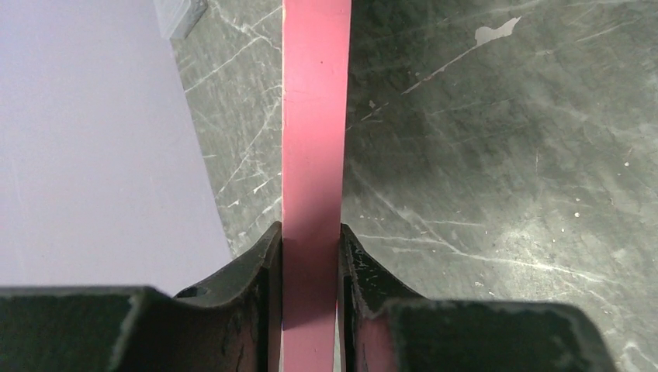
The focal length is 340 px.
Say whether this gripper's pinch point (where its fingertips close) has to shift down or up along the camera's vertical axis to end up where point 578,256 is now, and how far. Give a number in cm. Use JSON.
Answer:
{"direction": "down", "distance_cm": 3.2}

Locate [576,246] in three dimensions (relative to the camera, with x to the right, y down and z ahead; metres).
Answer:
(0.182, 0.042, 0.242)

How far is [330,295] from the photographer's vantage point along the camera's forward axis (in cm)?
13.0

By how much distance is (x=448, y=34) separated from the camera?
28.6 centimetres

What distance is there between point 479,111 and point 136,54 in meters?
0.688

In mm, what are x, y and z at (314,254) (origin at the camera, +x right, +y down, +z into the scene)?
(-5, 25, 127)

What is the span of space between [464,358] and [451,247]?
0.308 m

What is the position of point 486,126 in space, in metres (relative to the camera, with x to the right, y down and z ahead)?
(0.131, -0.051, 0.275)

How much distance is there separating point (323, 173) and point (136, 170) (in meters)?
0.610

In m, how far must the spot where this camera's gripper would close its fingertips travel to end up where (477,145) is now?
0.196

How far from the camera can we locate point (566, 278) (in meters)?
0.250

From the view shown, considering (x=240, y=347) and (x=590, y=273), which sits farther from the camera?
(x=590, y=273)

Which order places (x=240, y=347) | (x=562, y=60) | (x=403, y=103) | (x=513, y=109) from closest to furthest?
1. (x=240, y=347)
2. (x=562, y=60)
3. (x=513, y=109)
4. (x=403, y=103)

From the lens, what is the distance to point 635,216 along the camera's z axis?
0.711 feet

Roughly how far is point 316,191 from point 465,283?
247 millimetres

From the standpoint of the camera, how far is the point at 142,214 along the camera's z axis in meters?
0.600

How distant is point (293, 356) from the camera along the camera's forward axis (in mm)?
133

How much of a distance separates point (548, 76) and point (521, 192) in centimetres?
8.8

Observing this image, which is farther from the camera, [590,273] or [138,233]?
[138,233]

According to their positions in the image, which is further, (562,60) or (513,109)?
(513,109)

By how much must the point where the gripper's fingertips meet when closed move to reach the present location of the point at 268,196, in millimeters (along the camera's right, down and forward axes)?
(-90, -4, 390)

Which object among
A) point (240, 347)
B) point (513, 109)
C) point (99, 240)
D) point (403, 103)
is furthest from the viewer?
point (99, 240)

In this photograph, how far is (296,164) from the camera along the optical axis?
118mm

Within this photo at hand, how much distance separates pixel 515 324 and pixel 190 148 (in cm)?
73.4

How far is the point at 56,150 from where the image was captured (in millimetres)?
546

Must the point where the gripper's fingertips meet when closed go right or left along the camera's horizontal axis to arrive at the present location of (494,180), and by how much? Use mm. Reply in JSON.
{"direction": "right", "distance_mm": 145}

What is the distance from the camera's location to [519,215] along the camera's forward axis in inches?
10.56
